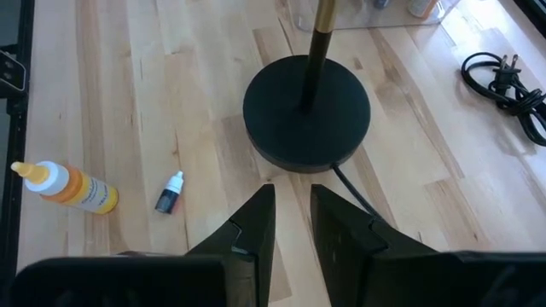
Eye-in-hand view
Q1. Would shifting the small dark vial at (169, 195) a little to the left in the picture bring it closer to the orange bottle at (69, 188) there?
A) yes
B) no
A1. A) yes

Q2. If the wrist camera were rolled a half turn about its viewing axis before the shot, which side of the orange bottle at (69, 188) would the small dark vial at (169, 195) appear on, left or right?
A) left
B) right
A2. A) left

